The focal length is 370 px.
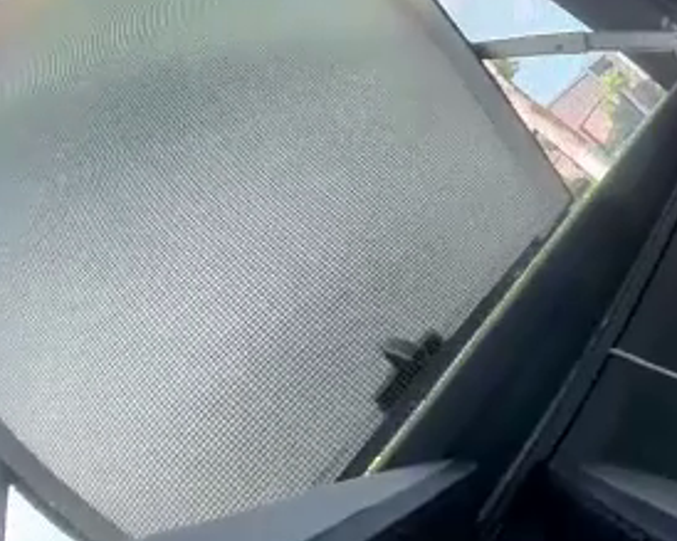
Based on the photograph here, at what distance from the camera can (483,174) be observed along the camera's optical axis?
53.3 cm

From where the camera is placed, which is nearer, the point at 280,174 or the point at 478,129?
the point at 280,174

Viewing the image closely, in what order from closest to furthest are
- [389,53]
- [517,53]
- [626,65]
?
[626,65]
[517,53]
[389,53]

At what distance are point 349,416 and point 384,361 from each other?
0.258ft

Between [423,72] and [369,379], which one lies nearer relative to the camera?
[369,379]

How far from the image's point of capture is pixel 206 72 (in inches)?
18.56

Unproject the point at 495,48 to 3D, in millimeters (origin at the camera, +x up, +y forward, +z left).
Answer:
(337, 476, -204)

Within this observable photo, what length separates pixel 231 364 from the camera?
442 mm

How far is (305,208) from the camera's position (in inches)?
18.92

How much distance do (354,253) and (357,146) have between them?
14.3cm

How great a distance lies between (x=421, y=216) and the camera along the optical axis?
1.664 ft

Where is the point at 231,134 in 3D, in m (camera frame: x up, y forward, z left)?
(0.160, 0.471, 0.136)

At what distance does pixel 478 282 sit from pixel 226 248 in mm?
328

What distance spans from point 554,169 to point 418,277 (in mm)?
300

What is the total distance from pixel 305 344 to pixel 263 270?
0.098 m

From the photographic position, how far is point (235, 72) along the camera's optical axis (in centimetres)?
48.0

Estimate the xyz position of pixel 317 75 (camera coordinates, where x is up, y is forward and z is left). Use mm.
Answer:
(260, 502, 42)

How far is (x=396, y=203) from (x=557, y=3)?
0.353 m

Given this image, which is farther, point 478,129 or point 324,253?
point 478,129

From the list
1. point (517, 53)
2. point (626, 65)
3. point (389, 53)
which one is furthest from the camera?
point (389, 53)

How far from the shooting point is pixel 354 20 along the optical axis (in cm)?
51.9

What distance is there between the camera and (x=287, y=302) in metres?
0.463

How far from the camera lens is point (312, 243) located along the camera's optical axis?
47.7 cm
